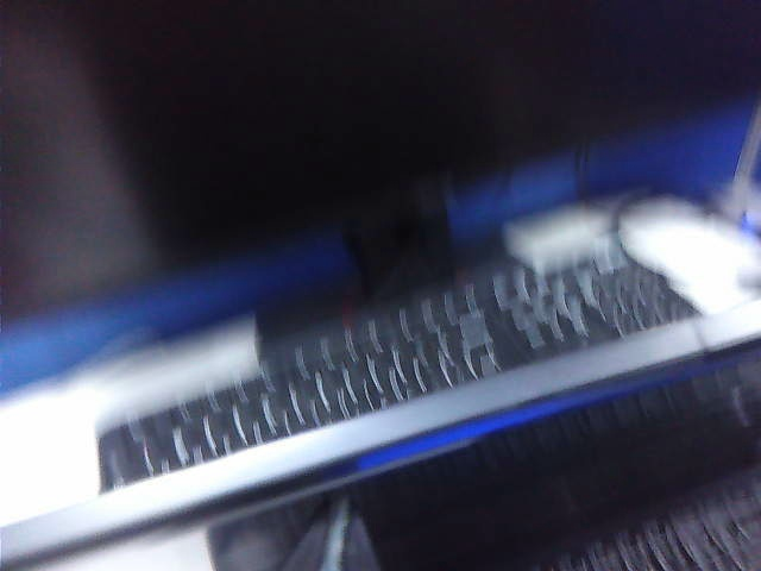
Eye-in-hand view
Q: Would a 15 centimetres advance of the TCP along its approach vector fall short of the keyboard at 508,314?
A: Yep
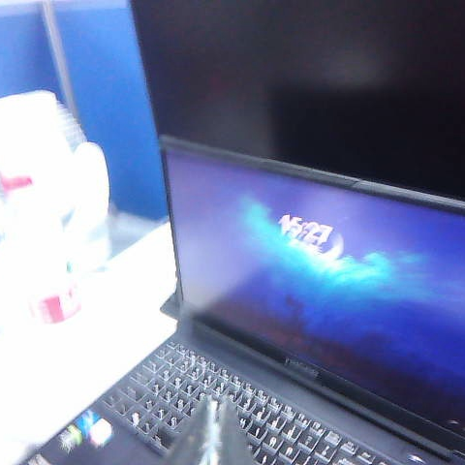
Q: Would a 50 centimetres advance of the TCP along its approach vector fall short of the laptop?
A: Nope
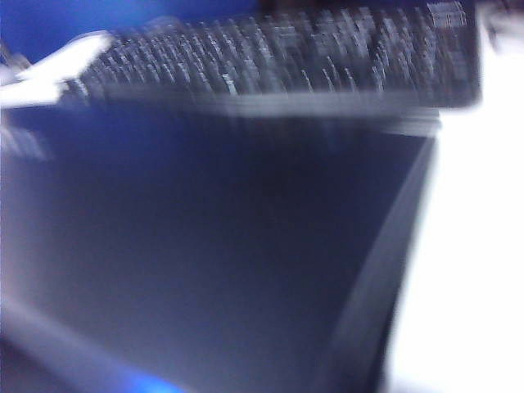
Q: Would a 14 centimetres advance of the TCP along its approach vector fall short of the keyboard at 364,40?
A: Yep
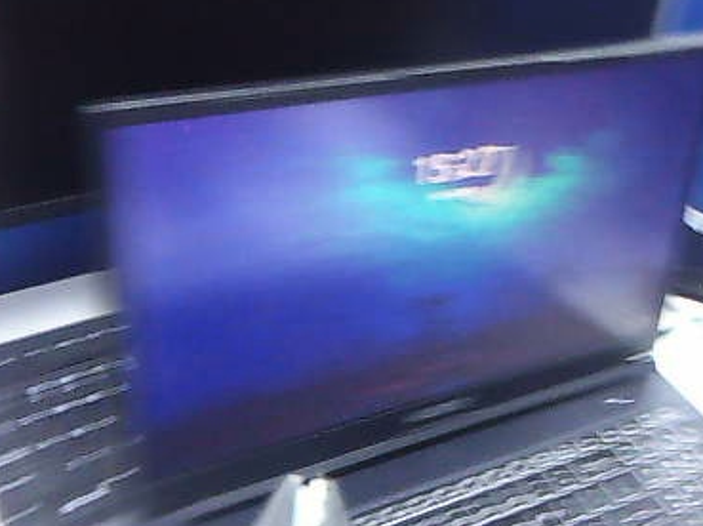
Q: Would a 10 centimetres advance of the TCP along its approach vector fall short of the laptop?
A: Yep
